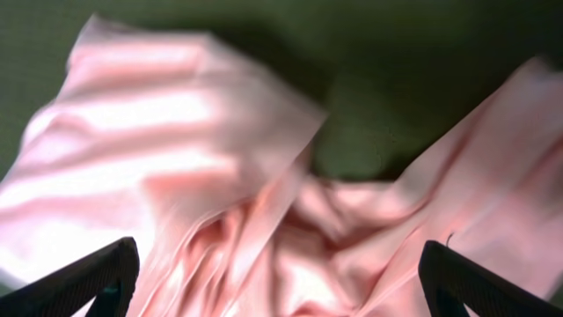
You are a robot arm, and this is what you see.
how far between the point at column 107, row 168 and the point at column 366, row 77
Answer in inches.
6.8

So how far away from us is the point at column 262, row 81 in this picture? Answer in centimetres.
18.0

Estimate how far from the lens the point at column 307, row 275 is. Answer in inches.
6.8

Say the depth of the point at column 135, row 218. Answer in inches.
7.2

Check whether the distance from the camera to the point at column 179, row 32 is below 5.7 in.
No.

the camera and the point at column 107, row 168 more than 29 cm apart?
No.

